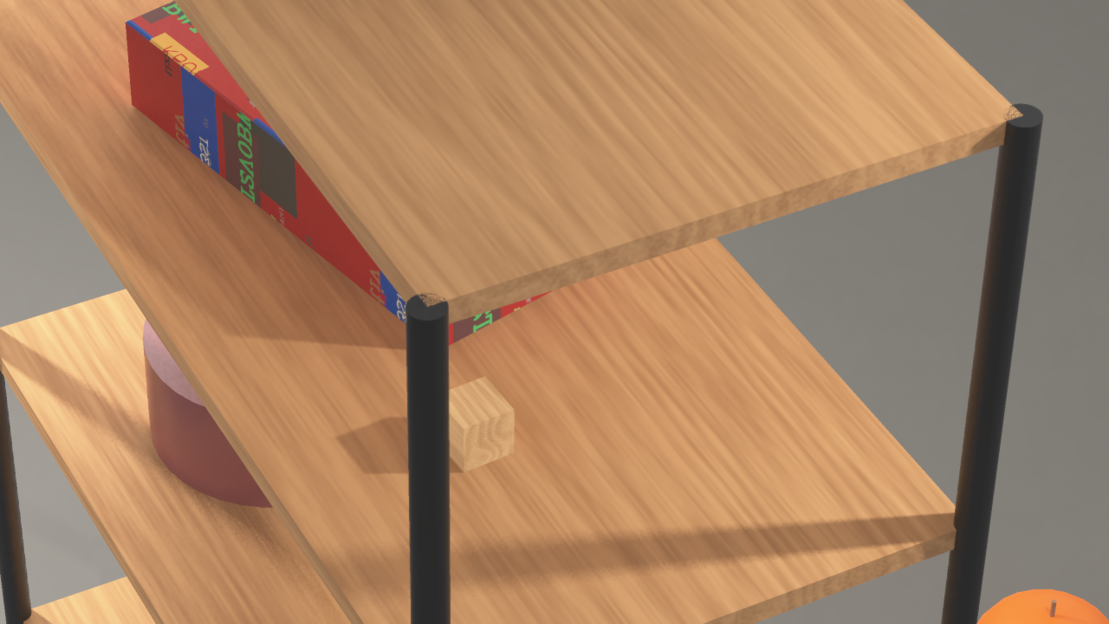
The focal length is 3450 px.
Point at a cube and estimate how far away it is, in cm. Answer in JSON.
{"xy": [479, 425], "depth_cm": 114.4}
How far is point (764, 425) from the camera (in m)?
1.174
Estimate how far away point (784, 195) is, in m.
1.001
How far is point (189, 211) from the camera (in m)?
1.260
